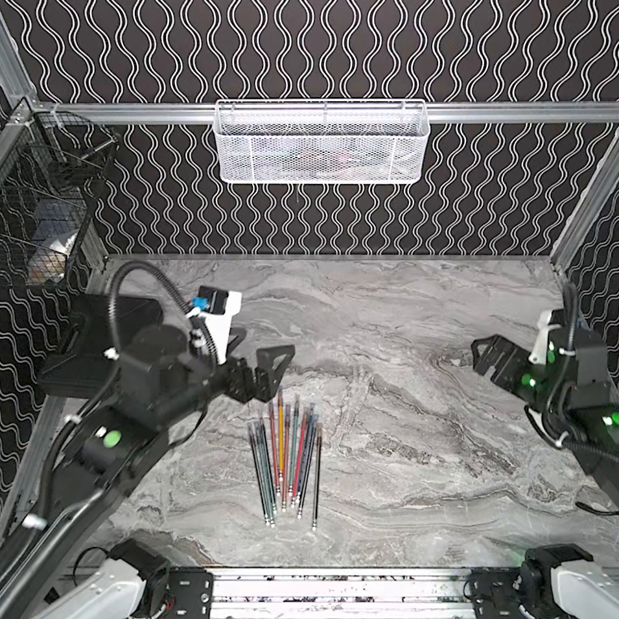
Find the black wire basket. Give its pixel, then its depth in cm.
(27, 222), 95.4 cm
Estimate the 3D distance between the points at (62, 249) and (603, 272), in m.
1.12
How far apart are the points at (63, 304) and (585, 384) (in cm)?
104.1
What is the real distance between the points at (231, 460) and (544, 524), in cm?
56.3
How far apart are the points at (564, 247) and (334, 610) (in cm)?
99.4
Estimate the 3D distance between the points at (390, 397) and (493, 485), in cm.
24.3
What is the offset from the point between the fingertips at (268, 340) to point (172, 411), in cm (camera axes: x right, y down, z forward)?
-9.9, 7.1, -14.3
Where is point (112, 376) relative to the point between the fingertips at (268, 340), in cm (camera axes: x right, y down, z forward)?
-15.4, 2.7, -17.7
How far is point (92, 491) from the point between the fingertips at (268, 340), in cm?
30.5
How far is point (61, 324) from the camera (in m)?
1.09
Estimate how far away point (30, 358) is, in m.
0.97
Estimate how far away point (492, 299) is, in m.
1.17
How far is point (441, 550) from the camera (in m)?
0.81
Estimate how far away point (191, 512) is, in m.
0.85
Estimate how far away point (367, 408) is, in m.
0.97
